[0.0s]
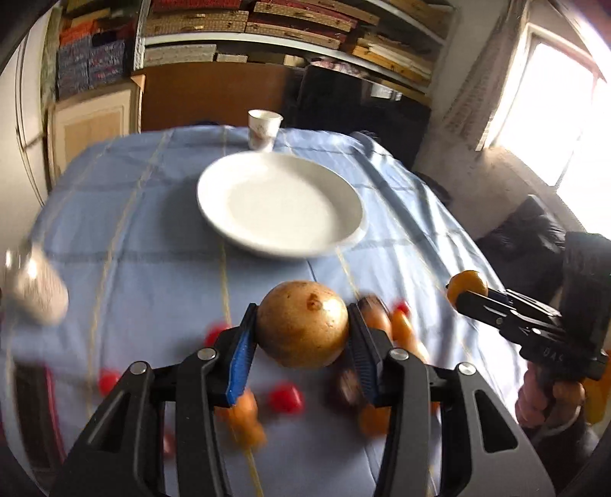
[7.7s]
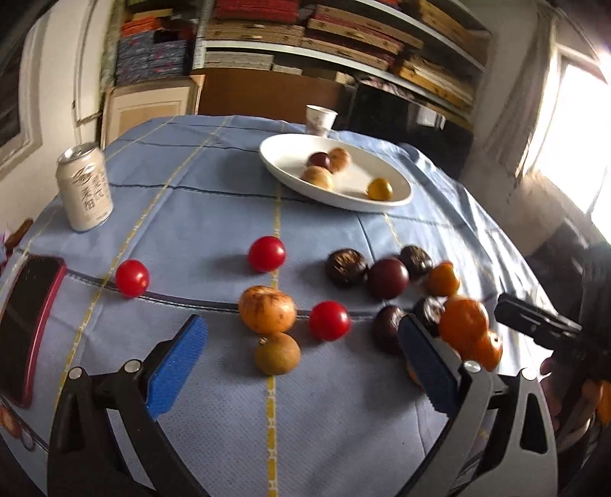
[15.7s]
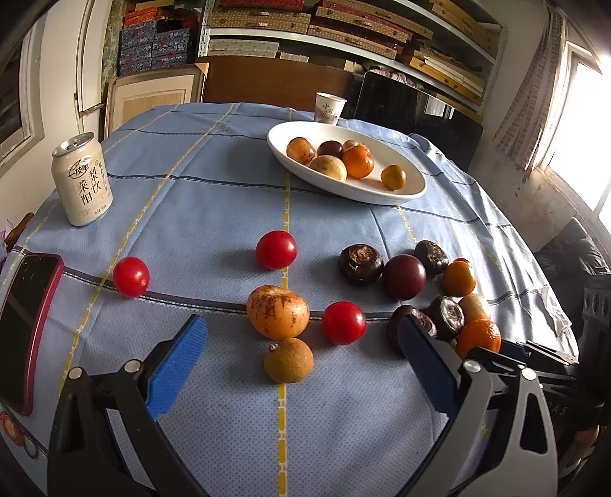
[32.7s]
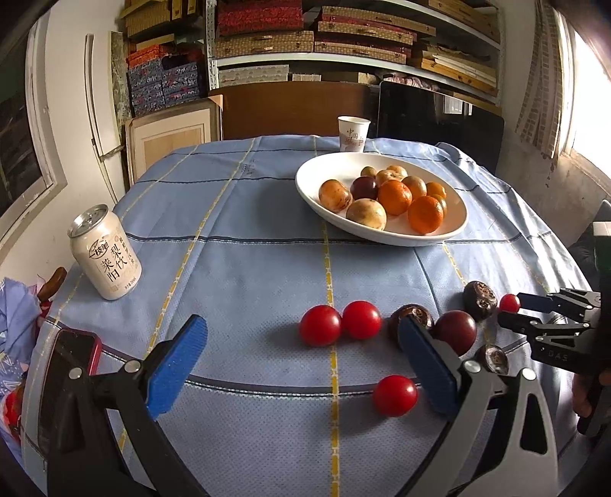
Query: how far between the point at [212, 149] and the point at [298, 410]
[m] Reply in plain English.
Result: It's about 0.585 m.
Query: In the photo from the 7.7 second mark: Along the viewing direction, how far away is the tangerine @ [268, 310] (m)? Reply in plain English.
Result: Roughly 0.143 m.
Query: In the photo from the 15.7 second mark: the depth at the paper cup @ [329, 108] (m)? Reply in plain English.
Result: Roughly 0.453 m.
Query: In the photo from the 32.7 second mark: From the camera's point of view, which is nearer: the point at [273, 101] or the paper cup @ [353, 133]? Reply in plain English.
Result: The paper cup @ [353, 133] is closest.
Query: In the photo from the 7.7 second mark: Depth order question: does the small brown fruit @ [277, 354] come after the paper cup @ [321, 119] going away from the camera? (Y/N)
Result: N
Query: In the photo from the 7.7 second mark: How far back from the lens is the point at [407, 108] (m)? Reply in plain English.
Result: Depth: 1.108 m.
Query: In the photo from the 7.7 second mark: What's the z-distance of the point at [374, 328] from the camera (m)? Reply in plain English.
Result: I'd say 0.174 m.
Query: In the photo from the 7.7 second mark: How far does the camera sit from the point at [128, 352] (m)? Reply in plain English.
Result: Close to 0.121 m.
